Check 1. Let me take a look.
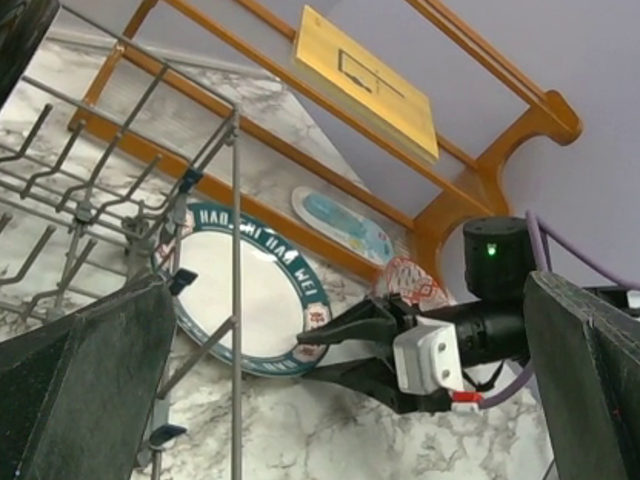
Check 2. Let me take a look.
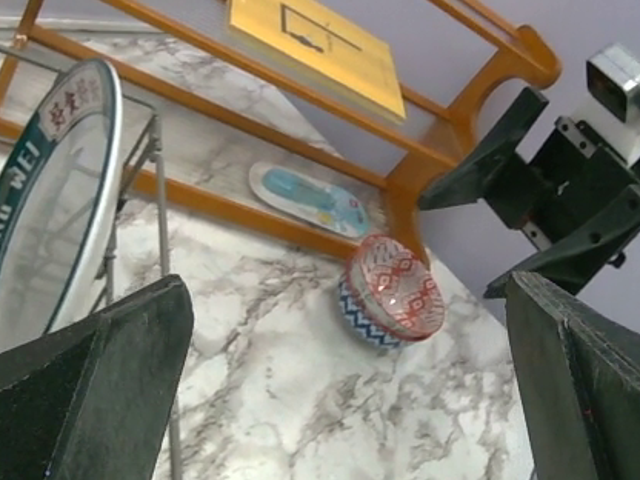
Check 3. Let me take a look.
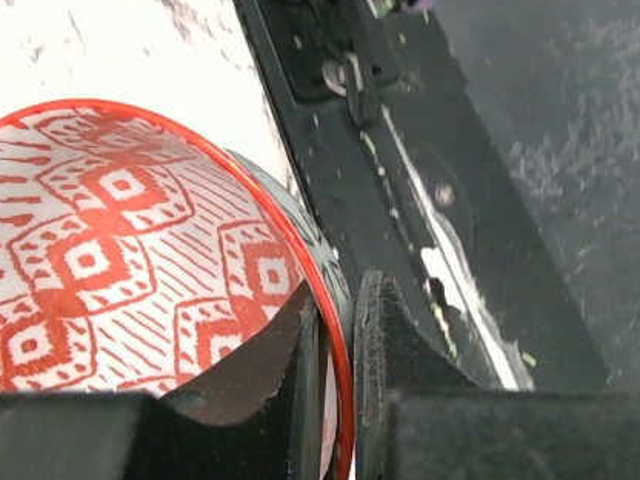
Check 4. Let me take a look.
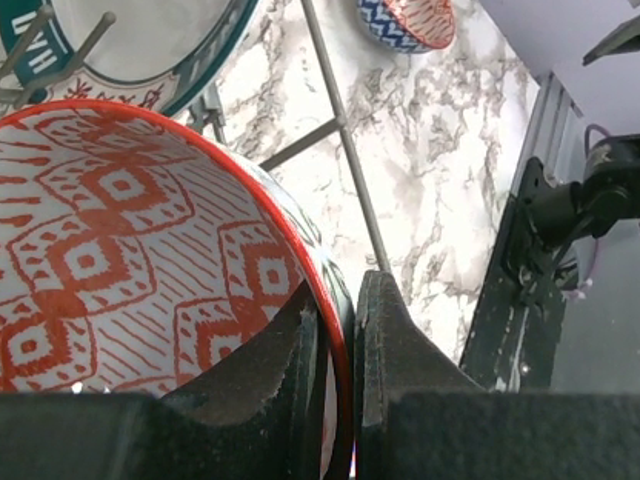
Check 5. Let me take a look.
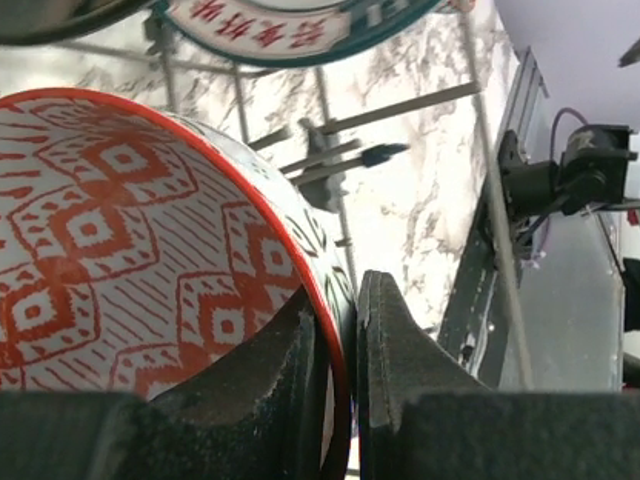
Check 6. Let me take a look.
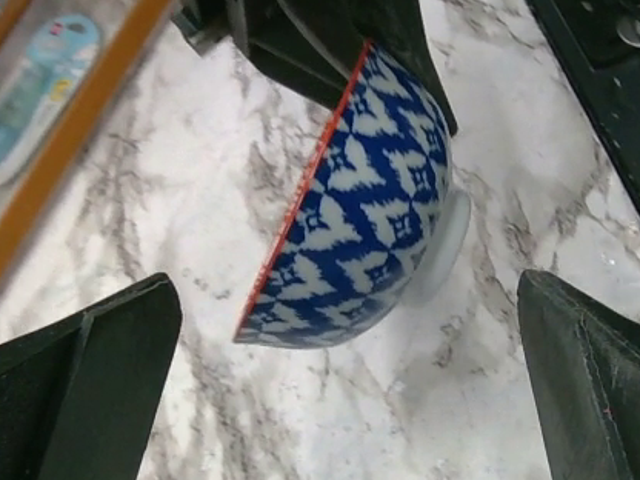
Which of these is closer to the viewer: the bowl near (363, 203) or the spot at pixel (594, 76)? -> The bowl near (363, 203)
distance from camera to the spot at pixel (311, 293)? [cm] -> 17.5 cm
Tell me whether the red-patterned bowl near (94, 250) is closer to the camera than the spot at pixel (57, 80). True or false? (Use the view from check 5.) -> True
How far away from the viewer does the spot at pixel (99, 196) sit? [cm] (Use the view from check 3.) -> 16.6 cm
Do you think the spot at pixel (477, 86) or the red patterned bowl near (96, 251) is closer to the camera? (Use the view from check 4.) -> The red patterned bowl near (96, 251)
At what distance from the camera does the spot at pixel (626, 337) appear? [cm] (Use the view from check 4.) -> 74.7 cm
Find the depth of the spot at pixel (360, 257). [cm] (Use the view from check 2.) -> 60.3 cm
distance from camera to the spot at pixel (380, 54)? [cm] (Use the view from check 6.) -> 18.8 cm
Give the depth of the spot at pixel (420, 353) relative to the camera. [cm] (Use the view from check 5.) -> 9.2 cm
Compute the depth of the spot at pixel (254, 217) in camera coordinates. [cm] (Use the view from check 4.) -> 15.9 cm
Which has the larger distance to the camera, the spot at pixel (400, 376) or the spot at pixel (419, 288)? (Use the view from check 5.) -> The spot at pixel (419, 288)
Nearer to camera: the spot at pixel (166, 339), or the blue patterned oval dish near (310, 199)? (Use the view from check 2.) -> The spot at pixel (166, 339)
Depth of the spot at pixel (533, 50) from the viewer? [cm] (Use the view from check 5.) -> 88.4 cm
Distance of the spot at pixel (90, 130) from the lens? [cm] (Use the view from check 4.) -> 14.1 cm
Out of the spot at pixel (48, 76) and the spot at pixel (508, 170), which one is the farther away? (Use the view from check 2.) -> The spot at pixel (48, 76)
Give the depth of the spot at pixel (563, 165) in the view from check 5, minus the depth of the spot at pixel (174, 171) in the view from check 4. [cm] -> 47.7 cm
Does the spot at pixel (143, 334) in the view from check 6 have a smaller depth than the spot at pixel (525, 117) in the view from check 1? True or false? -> True
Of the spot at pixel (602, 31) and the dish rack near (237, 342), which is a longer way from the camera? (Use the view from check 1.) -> The spot at pixel (602, 31)
